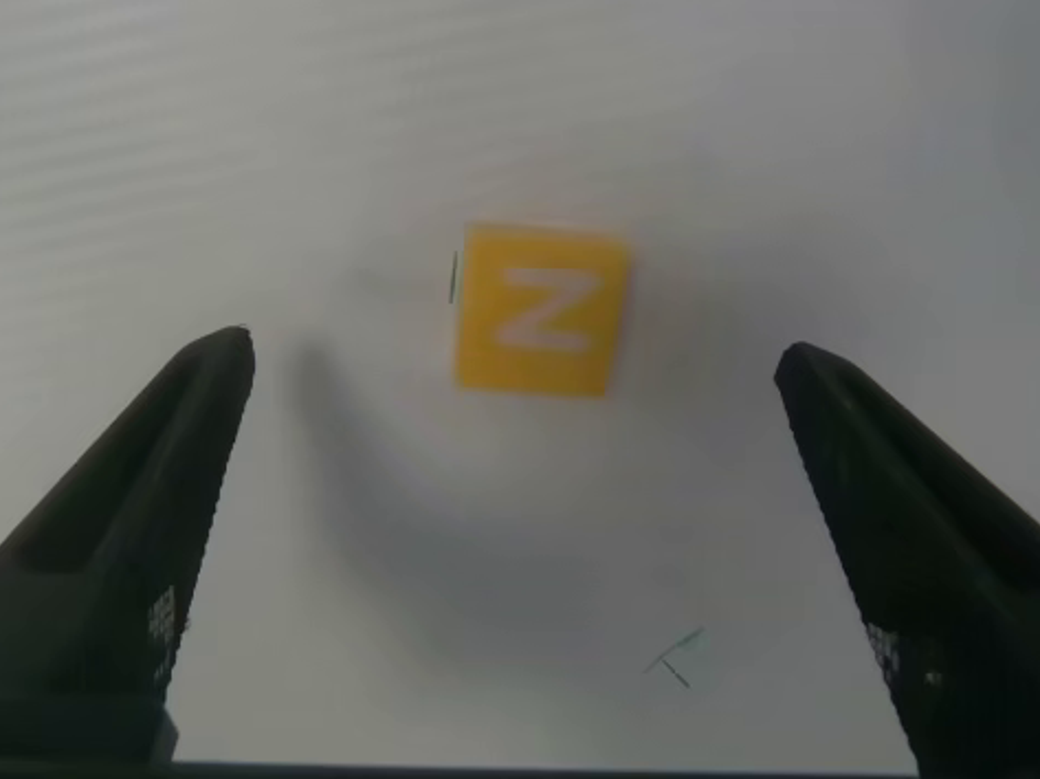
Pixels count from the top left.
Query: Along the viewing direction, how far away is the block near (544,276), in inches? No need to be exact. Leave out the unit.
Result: 5
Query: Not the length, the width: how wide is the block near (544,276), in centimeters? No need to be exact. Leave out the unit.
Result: 3
